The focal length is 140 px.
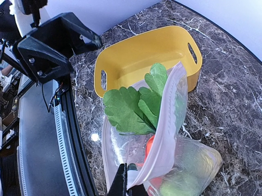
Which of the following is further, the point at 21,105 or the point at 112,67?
the point at 21,105

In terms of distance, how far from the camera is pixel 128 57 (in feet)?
1.642

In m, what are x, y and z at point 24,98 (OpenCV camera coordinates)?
(-0.741, -0.003, 0.826)

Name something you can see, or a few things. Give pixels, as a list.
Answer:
- zipper [167,118]

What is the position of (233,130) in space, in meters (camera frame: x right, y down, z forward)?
(0.295, 0.089, 0.303)

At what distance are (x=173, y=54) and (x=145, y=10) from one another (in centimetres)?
40.3

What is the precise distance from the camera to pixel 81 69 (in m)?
0.660

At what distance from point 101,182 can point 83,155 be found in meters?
0.121

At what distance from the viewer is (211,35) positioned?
1.490 ft

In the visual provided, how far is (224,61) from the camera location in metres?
0.394

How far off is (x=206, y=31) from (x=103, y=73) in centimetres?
47.0

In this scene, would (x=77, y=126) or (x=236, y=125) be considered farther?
(x=77, y=126)

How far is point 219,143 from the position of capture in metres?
0.309

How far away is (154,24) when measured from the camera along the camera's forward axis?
0.605 meters

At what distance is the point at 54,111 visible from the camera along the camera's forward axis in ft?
2.008

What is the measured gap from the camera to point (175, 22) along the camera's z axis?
0.559m

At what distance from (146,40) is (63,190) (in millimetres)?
634

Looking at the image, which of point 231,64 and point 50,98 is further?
point 50,98
